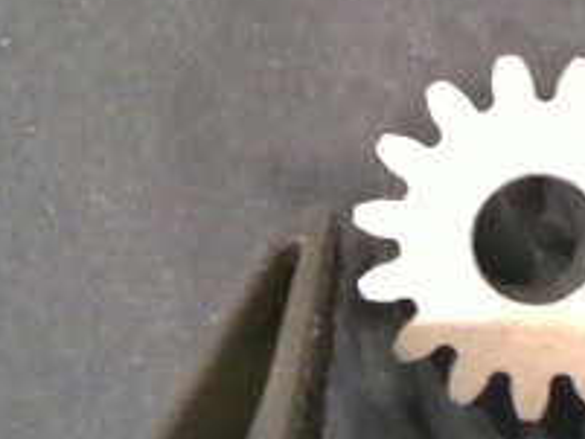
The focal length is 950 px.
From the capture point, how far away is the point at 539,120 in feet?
0.34

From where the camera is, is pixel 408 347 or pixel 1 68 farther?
pixel 1 68

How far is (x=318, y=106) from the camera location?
5.28 inches

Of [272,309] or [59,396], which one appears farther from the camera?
[59,396]

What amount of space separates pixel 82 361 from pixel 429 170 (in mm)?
64

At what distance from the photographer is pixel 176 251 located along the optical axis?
0.455 ft

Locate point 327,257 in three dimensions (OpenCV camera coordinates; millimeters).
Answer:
(5, 5, 115)

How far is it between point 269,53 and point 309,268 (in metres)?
0.04

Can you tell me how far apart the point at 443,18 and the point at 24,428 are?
0.09 m

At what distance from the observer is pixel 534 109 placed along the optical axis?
4.07 inches

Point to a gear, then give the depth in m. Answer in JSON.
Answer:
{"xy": [536, 245], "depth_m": 0.130}

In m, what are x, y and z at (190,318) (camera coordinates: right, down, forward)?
(-0.014, 0.014, 0.139)

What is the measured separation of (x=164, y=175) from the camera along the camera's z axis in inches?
5.43

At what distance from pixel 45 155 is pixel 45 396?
3.5 cm

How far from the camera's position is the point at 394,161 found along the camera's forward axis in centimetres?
10.7

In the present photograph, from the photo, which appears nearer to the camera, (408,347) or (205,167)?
(408,347)

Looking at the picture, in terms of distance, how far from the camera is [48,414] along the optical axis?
0.14m

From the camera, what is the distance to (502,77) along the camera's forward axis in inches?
4.09
